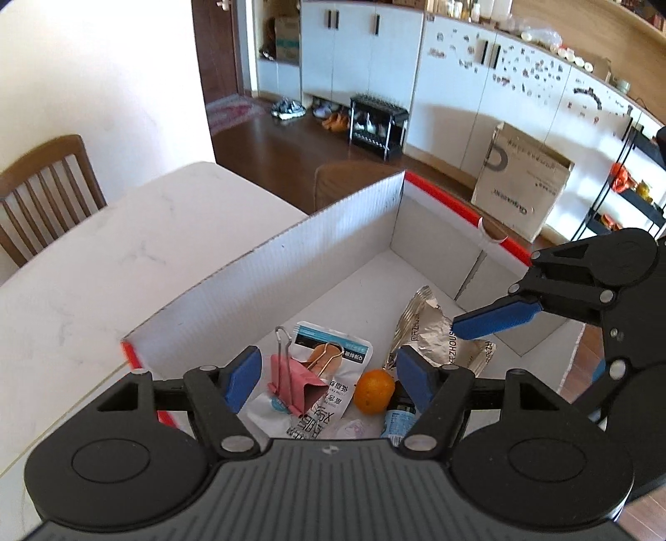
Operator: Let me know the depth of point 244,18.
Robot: The estimated depth of point 244,18 from the camera is 196.0 centimeters.
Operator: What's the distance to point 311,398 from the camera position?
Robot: Point 311,398 is at a depth of 22.2 centimeters.
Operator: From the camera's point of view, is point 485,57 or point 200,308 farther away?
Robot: As for point 200,308 and point 485,57, the farther away is point 485,57.
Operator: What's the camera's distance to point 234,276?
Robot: The distance from the camera to point 234,276 is 21.1 centimeters.
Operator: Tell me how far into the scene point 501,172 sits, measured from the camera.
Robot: The depth of point 501,172 is 135.7 centimeters.
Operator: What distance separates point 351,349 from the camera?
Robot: The camera is separated from point 351,349 by 26.7 centimeters.
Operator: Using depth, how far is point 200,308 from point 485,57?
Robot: The straight-line distance between point 200,308 and point 485,57 is 173.3 centimeters.
